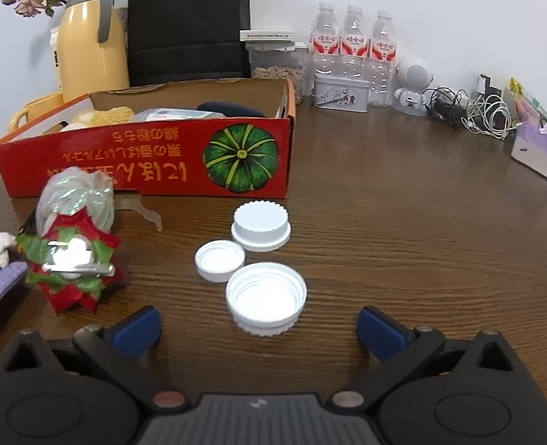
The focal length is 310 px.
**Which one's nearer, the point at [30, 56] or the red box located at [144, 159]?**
the red box located at [144, 159]

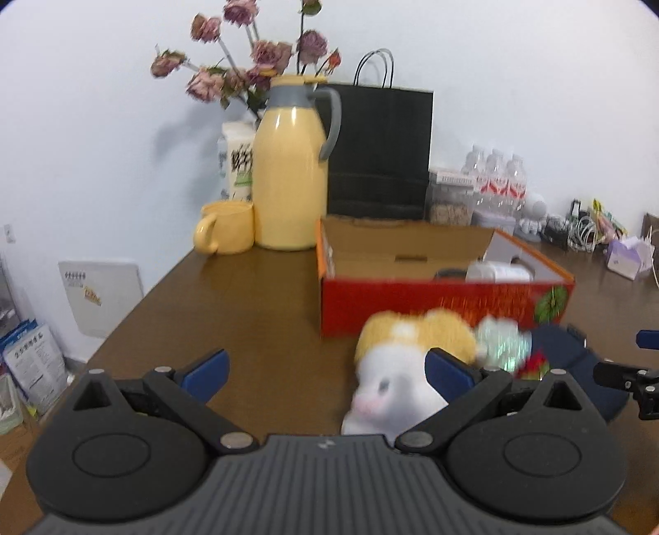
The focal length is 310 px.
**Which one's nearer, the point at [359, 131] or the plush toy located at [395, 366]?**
the plush toy located at [395, 366]

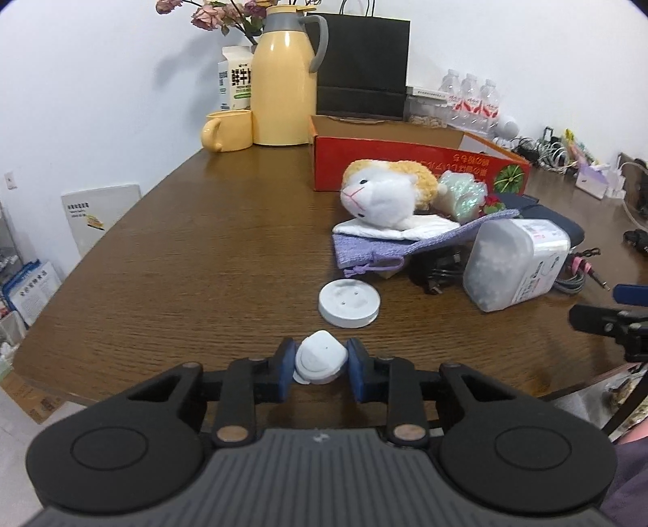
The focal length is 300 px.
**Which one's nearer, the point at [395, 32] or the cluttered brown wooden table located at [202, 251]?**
the cluttered brown wooden table located at [202, 251]

